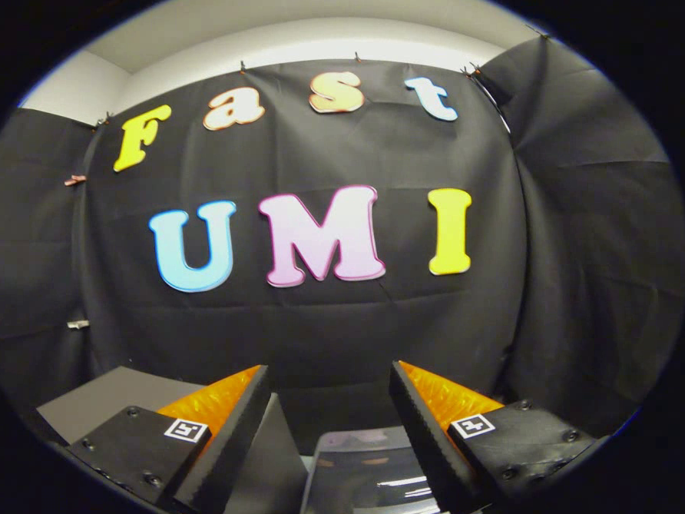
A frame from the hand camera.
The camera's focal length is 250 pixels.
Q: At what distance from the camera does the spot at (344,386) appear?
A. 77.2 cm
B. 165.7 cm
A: A. 77.2 cm
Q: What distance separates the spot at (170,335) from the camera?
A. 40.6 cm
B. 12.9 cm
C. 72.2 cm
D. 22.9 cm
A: C. 72.2 cm
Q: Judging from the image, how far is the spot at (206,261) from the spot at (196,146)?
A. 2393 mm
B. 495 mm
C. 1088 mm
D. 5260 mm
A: B. 495 mm
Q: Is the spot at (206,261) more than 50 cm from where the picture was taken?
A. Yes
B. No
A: A. Yes
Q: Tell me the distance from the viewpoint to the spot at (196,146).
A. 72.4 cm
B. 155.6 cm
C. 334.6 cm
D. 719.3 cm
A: A. 72.4 cm
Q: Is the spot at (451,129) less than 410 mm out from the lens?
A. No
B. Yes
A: A. No
